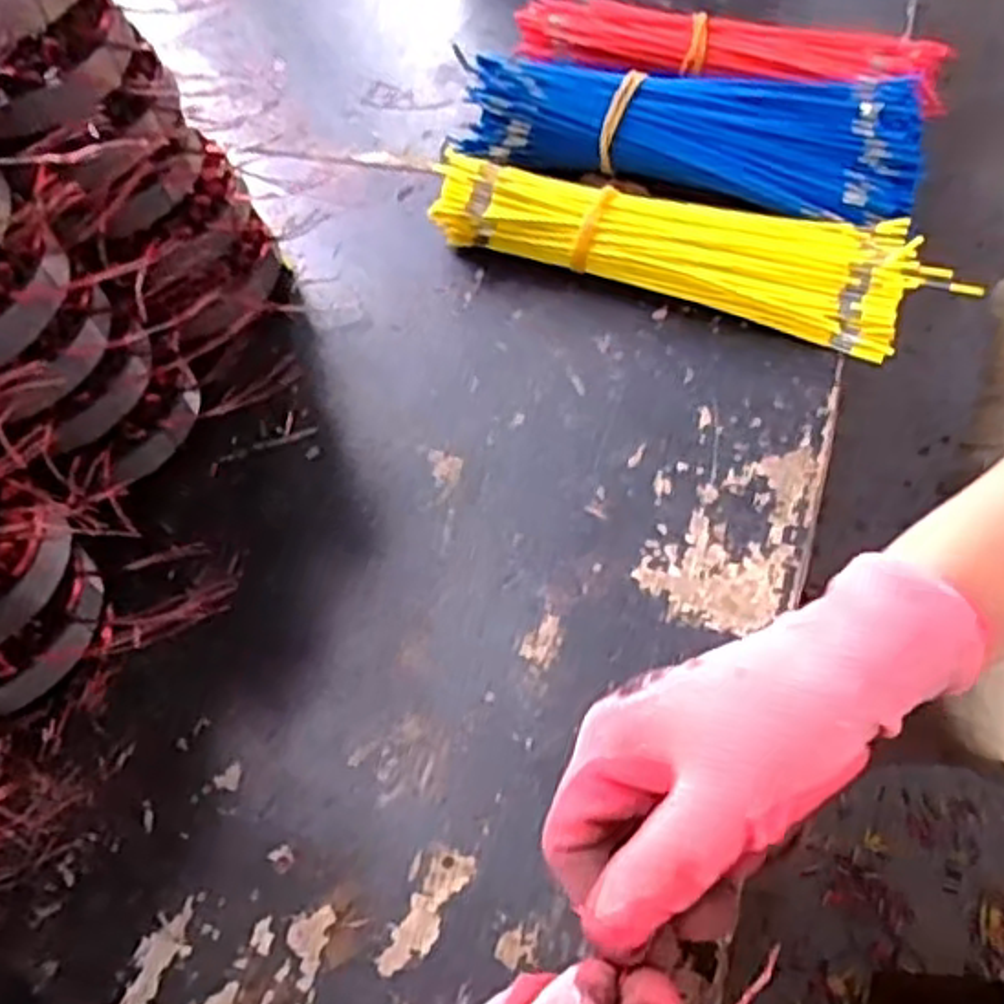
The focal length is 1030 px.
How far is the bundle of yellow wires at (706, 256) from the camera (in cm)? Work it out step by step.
Edge pixels: (427, 211), (984, 295)
Actual size ≈ 28.2 cm
Apparent size = √((984 − 427)² + (295 − 211)²) = 563 px
Depth = focal length × actual size / apparent size = 1030 × 28.2 / 563 = 51.6 cm
